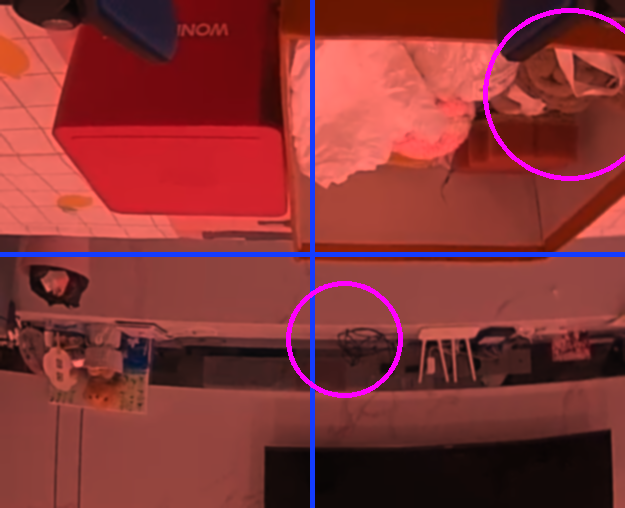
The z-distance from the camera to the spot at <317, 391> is 2021 mm.
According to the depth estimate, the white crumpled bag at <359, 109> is 311 mm from the camera.
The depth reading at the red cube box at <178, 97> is 268 mm.
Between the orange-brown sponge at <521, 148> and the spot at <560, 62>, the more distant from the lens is the orange-brown sponge at <521, 148>.
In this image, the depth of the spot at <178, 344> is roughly 2091 mm.
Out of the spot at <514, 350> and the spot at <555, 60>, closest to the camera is the spot at <555, 60>.
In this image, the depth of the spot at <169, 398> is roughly 2017 mm.
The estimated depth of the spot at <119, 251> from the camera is 1903 mm.
